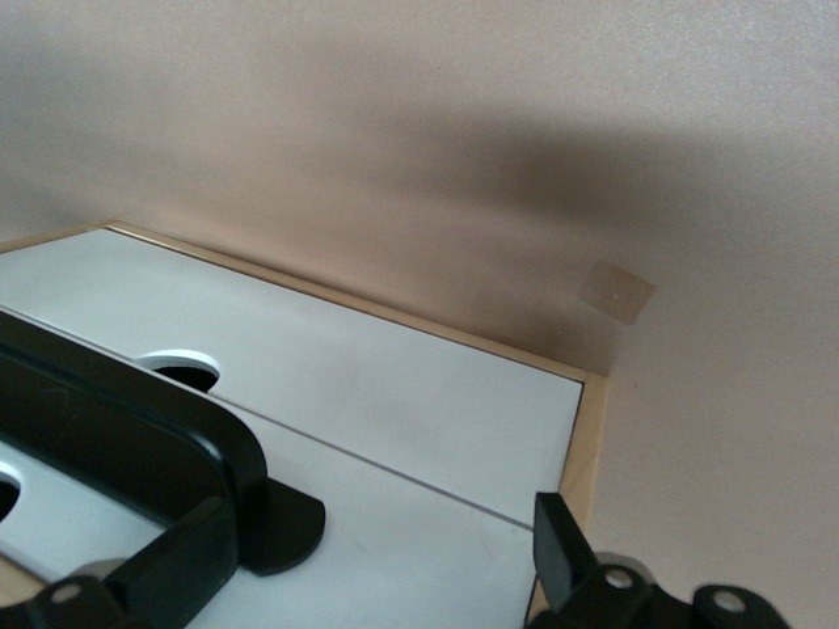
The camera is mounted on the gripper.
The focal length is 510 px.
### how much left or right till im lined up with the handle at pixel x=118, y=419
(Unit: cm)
Roughly 8.5 centimeters left.

